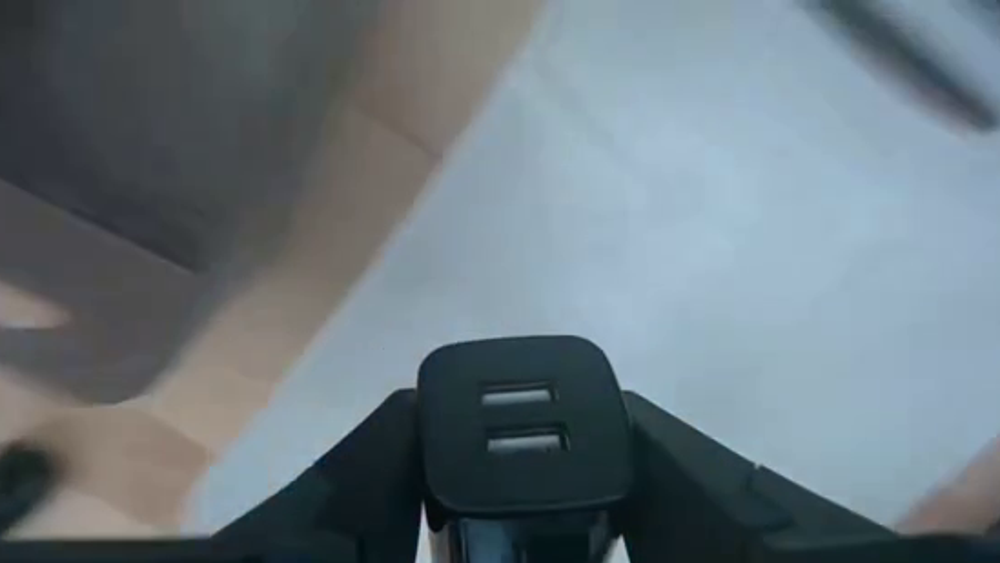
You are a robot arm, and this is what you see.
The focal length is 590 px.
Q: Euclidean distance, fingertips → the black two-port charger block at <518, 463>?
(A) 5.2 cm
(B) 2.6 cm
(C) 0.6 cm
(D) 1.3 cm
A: B
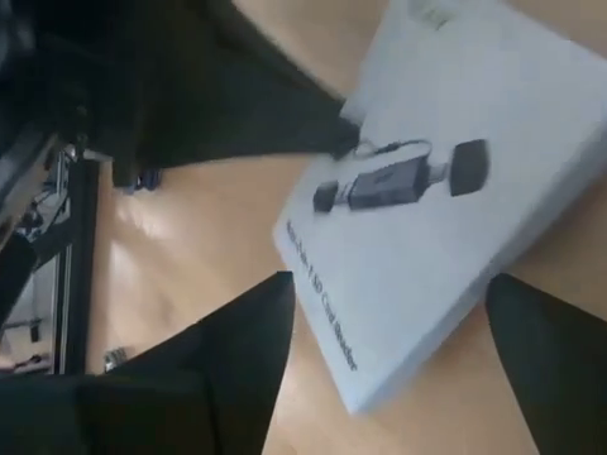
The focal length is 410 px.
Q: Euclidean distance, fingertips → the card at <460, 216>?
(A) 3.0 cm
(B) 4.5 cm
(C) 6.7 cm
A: A
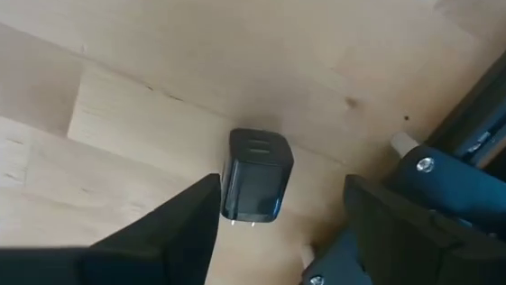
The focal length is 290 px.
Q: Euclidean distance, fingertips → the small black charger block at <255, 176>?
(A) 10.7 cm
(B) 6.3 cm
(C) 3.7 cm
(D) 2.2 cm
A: D
